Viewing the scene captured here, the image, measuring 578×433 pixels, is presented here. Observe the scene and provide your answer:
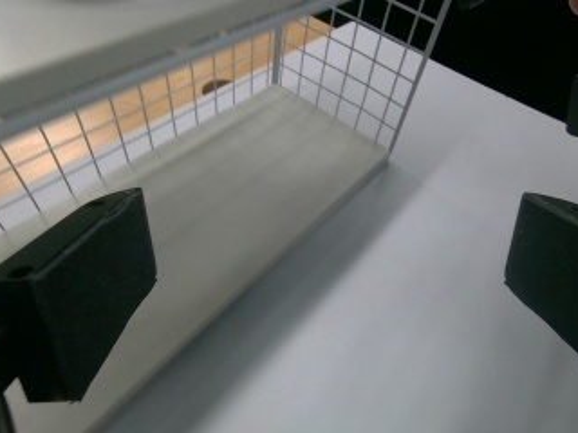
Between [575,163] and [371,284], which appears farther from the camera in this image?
[575,163]

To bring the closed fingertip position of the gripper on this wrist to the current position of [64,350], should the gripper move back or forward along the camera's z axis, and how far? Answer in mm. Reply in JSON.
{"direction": "back", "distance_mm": 52}

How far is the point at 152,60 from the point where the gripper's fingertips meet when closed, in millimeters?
73

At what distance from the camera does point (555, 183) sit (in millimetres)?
394

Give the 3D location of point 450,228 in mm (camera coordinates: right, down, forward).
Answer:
(144, 10, 344)

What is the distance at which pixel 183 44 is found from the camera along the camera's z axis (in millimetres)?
122

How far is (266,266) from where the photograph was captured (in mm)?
288

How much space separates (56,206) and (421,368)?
29.1 cm

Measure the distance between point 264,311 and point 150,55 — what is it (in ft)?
0.657

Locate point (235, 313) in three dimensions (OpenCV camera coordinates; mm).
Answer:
(-37, 67, 275)

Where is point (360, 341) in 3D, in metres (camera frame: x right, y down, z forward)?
(0.050, 0.087, 0.270)

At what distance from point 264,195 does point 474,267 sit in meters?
0.184

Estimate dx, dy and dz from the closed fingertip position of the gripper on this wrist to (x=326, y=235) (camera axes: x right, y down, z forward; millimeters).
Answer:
(17, 14, 215)

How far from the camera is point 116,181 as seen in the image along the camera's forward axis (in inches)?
12.77

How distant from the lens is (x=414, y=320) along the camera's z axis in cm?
28.4

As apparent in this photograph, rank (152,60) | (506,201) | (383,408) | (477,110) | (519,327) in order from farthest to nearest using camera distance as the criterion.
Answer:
(477,110), (506,201), (519,327), (383,408), (152,60)

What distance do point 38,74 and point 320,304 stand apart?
22.9cm

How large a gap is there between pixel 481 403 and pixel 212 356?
17.8 cm

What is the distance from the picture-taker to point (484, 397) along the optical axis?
253mm

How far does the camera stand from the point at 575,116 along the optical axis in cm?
11.2

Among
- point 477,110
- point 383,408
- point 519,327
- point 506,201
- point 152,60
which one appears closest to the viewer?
point 152,60

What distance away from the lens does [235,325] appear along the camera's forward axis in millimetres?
270

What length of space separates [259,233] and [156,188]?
9.4cm

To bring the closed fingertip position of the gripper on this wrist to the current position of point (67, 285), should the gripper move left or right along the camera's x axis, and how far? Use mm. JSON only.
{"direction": "left", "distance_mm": 48}

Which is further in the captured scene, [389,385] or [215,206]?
[215,206]

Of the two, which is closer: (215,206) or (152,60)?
(152,60)

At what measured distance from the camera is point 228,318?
0.272 m
